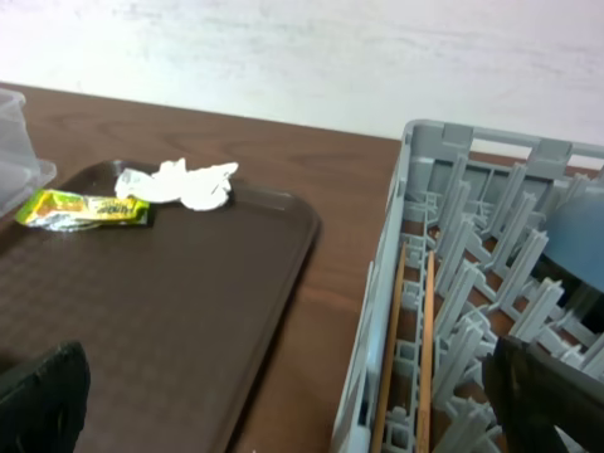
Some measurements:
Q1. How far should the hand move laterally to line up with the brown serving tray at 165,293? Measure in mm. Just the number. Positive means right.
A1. -105

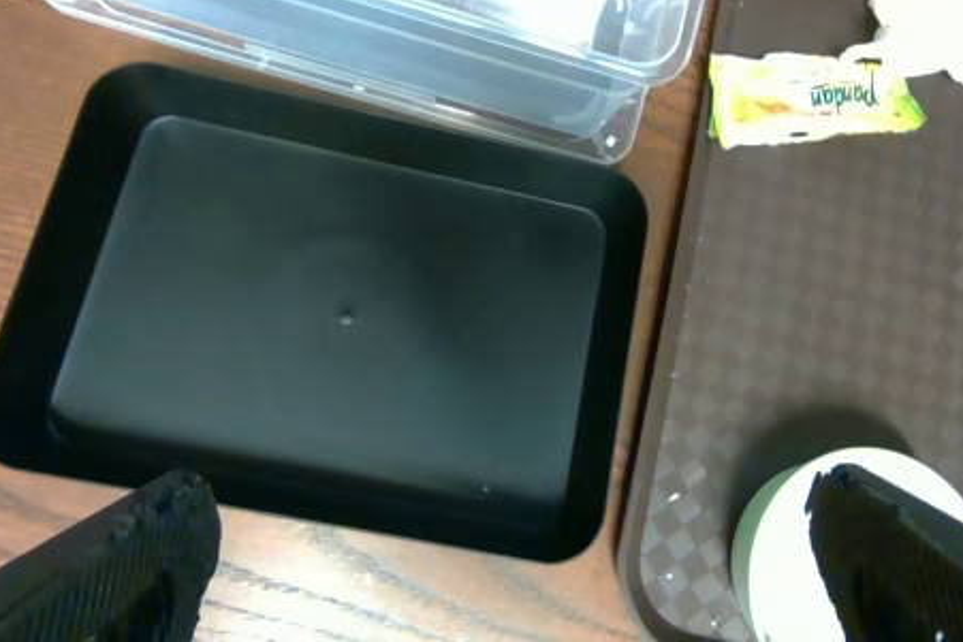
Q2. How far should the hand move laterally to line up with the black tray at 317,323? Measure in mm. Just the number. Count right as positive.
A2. -95

